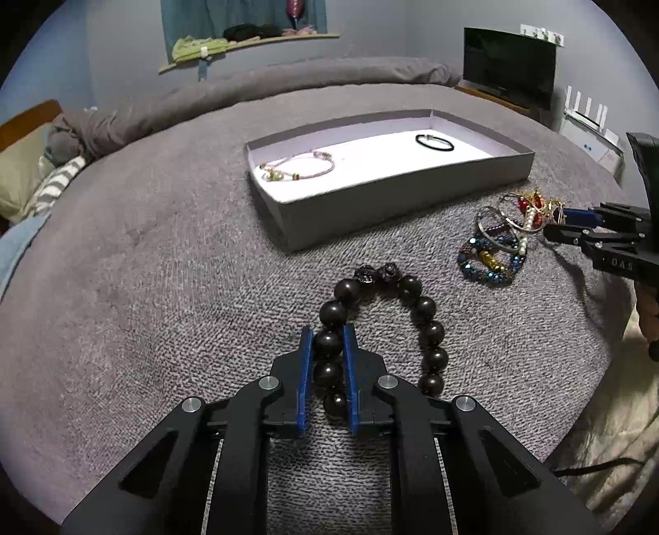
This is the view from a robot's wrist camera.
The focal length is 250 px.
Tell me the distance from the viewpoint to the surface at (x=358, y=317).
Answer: Depth: 13.4cm.
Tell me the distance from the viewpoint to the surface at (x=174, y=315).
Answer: Depth: 12.9cm.
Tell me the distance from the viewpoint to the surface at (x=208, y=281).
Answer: Depth: 15.0cm.
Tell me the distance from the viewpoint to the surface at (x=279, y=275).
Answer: Depth: 14.9cm.
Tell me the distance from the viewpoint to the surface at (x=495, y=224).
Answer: Depth: 17.7cm.
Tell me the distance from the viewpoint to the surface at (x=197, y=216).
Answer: Depth: 22.0cm.
